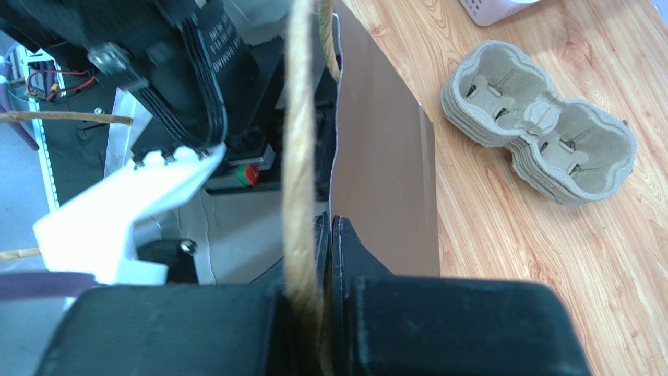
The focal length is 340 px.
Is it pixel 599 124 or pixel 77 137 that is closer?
pixel 599 124

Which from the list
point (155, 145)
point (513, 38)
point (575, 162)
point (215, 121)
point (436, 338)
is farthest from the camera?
point (513, 38)

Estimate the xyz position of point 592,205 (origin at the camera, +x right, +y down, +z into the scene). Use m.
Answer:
(0.341, 0.024, 0.433)

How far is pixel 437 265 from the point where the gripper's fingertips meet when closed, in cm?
27.9

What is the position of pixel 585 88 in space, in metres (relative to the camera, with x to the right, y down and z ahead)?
(0.358, -0.137, 0.465)

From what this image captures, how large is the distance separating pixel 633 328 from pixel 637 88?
323 mm

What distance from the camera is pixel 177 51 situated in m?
0.138

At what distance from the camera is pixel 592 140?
0.388 meters

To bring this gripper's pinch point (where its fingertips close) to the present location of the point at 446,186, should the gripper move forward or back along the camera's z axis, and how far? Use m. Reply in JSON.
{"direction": "forward", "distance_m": 0.278}

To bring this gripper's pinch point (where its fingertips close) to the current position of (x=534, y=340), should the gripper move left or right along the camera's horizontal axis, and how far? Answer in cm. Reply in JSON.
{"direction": "right", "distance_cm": 1.9}

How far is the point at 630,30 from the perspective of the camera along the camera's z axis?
1.598ft

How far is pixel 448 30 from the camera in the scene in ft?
1.551

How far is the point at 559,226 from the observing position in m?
0.425

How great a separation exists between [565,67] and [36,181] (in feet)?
2.315

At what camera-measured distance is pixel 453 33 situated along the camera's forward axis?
47.2cm

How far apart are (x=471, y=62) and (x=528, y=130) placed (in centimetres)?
10.0

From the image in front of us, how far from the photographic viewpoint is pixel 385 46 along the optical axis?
18.22 inches

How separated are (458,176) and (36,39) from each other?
485mm

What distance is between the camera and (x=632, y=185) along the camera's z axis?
17.33 inches

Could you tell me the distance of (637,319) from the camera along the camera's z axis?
406 mm

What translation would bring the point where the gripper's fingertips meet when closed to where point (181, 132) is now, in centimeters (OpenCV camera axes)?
(-7.0, -4.3, 1.0)

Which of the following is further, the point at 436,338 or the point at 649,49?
the point at 649,49

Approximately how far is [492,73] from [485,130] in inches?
3.60

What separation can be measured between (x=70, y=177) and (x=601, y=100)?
2.299ft

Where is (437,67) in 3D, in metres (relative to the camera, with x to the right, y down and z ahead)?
(0.147, -0.164, 0.460)

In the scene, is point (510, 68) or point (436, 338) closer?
point (436, 338)

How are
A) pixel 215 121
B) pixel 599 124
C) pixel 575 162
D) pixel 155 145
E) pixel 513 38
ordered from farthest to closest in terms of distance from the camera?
1. pixel 513 38
2. pixel 575 162
3. pixel 599 124
4. pixel 155 145
5. pixel 215 121
